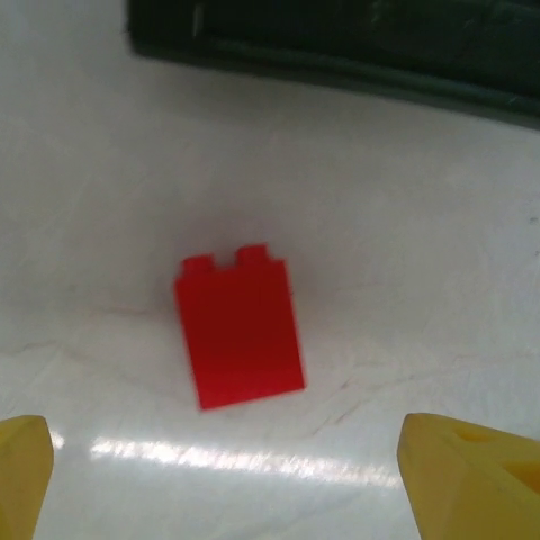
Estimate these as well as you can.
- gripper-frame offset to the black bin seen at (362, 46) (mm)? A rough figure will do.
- Right by 31mm; up by 75mm; forward by 41mm
